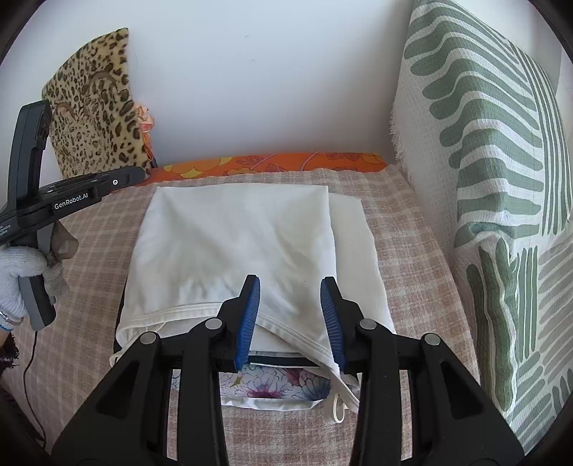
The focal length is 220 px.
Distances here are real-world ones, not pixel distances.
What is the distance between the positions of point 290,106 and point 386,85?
0.660 feet

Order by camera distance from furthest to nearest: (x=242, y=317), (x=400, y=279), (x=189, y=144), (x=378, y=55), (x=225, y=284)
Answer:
(x=189, y=144) → (x=378, y=55) → (x=400, y=279) → (x=225, y=284) → (x=242, y=317)

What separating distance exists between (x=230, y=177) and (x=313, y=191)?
0.624 ft

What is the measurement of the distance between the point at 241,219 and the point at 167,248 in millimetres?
81

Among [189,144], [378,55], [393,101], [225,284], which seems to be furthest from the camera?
[189,144]

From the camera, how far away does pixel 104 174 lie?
0.515 feet

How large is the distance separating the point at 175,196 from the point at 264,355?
0.20 m

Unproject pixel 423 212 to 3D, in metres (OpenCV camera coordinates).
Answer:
(0.221, -0.024, 0.311)

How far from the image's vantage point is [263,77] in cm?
34.2

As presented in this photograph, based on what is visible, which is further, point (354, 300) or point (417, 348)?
point (354, 300)

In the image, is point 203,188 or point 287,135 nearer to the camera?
point 203,188

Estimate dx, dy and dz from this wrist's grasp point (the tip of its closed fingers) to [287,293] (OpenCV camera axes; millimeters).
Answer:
(-1, 14, 35)

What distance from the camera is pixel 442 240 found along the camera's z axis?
0.950 ft

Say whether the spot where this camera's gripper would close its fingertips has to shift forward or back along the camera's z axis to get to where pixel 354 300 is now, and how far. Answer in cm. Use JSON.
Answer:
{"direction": "forward", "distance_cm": 2.4}

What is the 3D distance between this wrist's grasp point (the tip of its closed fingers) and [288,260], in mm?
52

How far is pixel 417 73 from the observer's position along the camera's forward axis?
0.864ft

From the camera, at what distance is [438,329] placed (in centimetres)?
18.6

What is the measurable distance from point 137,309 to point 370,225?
289 millimetres

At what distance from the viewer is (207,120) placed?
0.40 m

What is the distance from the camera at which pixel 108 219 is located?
31.5cm

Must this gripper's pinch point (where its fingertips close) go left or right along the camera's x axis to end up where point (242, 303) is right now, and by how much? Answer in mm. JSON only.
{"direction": "left", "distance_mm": 20}

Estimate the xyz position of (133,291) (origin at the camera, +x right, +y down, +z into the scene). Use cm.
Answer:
(-14.6, 6.1, 16.6)

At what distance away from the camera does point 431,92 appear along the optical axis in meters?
0.26

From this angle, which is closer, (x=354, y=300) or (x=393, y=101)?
(x=354, y=300)

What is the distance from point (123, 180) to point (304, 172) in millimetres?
268

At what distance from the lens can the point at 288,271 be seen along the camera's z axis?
0.573 ft

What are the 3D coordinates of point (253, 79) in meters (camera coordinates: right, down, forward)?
(-0.063, -0.276, 0.344)
